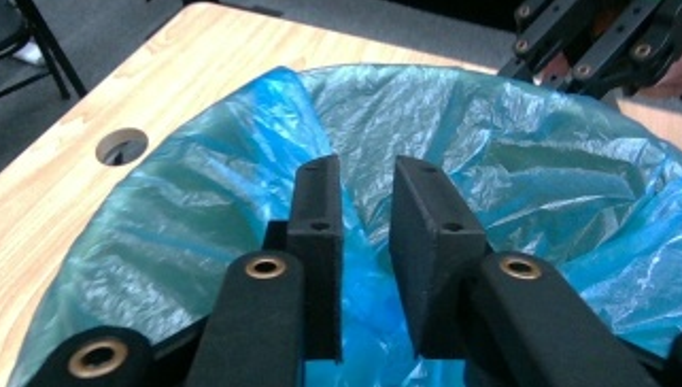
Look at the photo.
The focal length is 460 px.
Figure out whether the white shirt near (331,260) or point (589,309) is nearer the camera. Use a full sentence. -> I can't answer that: there isn't a white shirt in the photo.
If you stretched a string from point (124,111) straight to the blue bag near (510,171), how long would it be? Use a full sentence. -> Point (124,111) and the blue bag near (510,171) sit about 42.1 cm from each other.
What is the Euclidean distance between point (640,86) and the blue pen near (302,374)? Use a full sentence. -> I can't find the blue pen in this picture.
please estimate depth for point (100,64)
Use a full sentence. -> The camera sees point (100,64) at a depth of 146.2 cm.
